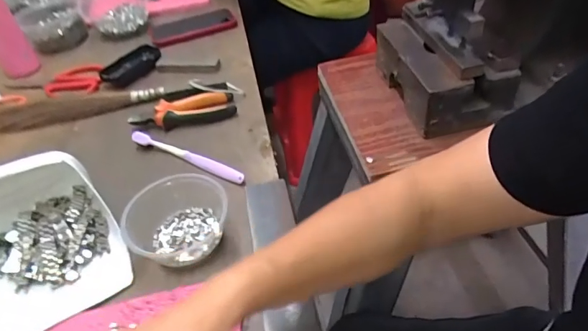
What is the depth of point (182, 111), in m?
0.61
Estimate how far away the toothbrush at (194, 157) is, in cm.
56.0
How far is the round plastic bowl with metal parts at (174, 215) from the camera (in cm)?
45.4
